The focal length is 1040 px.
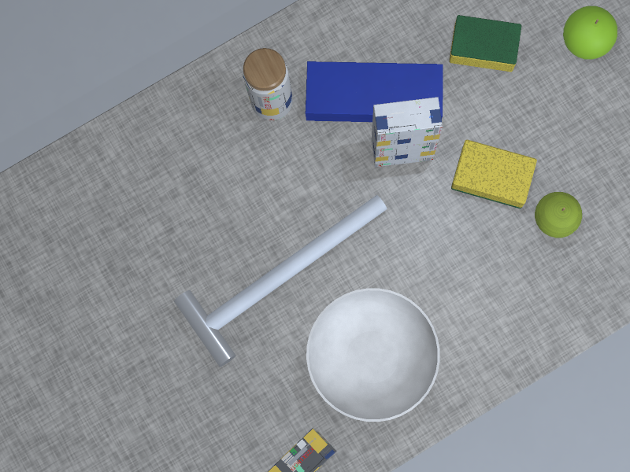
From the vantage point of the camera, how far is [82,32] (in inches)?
95.22

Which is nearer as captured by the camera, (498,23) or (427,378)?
(427,378)

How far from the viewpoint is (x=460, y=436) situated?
220.8 cm

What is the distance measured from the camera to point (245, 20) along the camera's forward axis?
241.0cm

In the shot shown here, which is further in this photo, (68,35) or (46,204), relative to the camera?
(68,35)

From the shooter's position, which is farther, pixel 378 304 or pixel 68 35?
pixel 68 35

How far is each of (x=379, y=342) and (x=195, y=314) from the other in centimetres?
25.2

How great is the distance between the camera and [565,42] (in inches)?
57.43

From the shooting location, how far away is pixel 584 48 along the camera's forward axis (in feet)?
4.697

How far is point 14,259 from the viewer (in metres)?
1.454

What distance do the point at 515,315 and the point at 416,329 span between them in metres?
0.139

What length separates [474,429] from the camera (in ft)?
7.250

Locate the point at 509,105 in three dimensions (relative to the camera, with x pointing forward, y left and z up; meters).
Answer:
(1.473, -0.277, 0.185)

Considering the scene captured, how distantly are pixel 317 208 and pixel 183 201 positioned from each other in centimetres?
18.9

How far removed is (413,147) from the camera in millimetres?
1384

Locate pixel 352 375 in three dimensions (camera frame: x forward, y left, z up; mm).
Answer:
(1402, -51, -189)

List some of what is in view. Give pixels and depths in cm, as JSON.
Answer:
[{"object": "bowl", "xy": [372, 355], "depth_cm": 140.6}, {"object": "box", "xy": [366, 88], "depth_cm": 144.8}, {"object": "jar", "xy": [268, 83], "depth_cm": 134.7}, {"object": "sponge", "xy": [485, 43], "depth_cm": 145.3}]

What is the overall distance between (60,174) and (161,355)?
29.9cm
